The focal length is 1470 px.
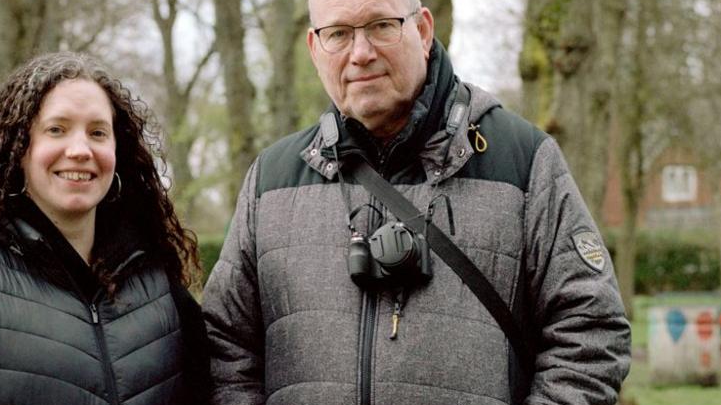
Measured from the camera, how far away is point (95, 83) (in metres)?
3.11

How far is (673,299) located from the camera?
23.3 meters

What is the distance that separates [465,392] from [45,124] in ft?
3.34

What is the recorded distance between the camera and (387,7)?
3.04 m

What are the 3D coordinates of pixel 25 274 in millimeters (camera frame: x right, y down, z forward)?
(-676, 145, 2930)

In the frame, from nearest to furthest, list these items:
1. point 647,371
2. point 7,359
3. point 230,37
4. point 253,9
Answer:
point 7,359 < point 647,371 < point 230,37 < point 253,9

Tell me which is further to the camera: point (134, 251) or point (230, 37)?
point (230, 37)

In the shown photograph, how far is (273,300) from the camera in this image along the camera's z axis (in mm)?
3082

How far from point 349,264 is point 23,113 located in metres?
0.75

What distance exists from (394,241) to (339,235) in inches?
7.1

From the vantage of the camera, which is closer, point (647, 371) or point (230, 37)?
point (647, 371)

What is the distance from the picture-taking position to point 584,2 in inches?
465

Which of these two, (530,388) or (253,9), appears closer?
(530,388)

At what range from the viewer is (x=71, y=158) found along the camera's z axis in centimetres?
299

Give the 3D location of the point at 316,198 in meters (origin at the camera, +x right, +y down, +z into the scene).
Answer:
(-0.09, -0.01, 3.12)

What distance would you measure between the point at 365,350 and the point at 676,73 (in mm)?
27233

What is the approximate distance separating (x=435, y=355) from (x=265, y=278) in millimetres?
423

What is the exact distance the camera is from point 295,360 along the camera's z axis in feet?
9.81

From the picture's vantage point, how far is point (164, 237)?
10.6 feet

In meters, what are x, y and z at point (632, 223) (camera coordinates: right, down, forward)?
(4.50, 0.36, 24.82)

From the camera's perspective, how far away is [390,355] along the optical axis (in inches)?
115

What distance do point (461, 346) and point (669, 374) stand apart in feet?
53.3

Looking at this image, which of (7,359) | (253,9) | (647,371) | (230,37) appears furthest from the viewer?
(253,9)
